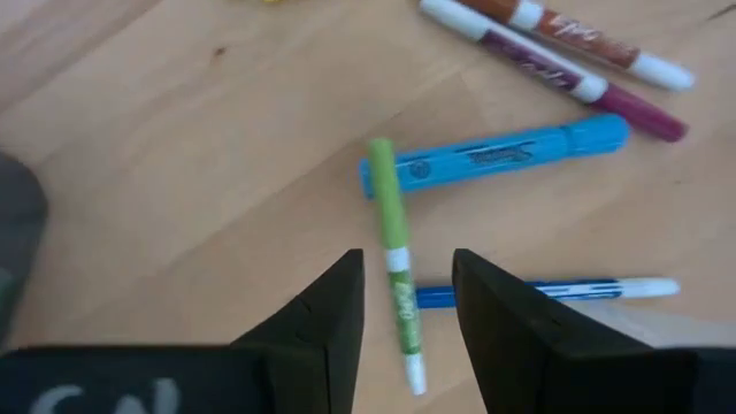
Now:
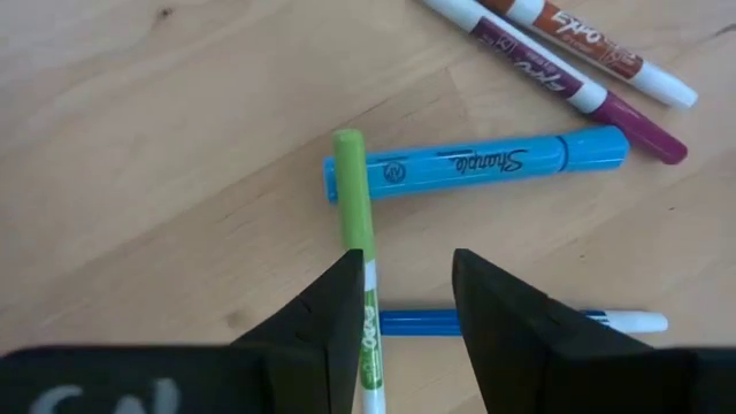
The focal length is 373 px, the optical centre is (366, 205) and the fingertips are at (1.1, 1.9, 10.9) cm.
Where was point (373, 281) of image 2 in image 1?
[405, 263]
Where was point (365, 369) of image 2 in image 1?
[405, 336]
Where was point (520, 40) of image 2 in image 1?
[523, 45]
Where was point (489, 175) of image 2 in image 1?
[503, 165]
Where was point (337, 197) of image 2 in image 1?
[373, 195]
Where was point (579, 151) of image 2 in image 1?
[582, 139]
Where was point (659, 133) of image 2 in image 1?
[658, 116]
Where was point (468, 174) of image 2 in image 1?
[485, 166]
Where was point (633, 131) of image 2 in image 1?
[633, 116]
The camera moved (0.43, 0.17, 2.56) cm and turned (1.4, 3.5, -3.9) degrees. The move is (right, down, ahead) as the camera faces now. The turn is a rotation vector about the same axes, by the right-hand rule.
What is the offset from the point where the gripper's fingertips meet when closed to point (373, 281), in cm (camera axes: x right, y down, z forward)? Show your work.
Same point in image 1: (405, 263)
Lens distortion: small
Corrected for the turn = (405, 263) rotated by (-1.4, -3.5, 3.9) degrees = (378, 274)
Disparity in y = 274 - 281 = -7 px, too small to triangulate
Depth by eye ≈ 14.0 cm
Right of the camera = (x - centre x) · depth / focal length = (373 - 366) · 14.0 / 373 = 0.3 cm
Down from the camera = (y - centre y) · depth / focal length = (281 - 205) · 14.0 / 373 = 2.9 cm
Offset = (right, down, depth) - fingertips = (0.3, 2.9, 14.0) - (1.1, 1.9, 10.9) = (-0.8, 1.0, 3.1) cm
Is that point where the fingertips would close? no
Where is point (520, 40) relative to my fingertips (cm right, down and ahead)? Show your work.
Same point in image 1: (523, 45)
Lens distortion: small
Corrected for the turn = (523, 45) rotated by (-1.4, -3.5, 3.9) degrees = (505, 69)
Disparity in y = 69 - 40 = 29 px
Pixels from centre = 69 - 205 = -136 px
Depth = (focal length · move down - pixels from centre · move ahead) / disparity = (373 · 0.17 - (-136) · 2.56) / 29 = (63.41 - (-348.16)) / 29 = 411.57 / 29 = 14.2 cm
Right of the camera = (x - centre x) · depth / focal length = (520 - 366) · 14.2 / 373 = 5.9 cm
Down from the camera = (y - centre y) · depth / focal length = (40 - 205) · 14.2 / 373 = -6.3 cm
Offset = (right, down, depth) - fingertips = (5.9, -6.3, 14.2) - (1.1, 1.9, 10.9) = (4.8, -8.2, 3.3) cm
Is that point where the fingertips would close? no
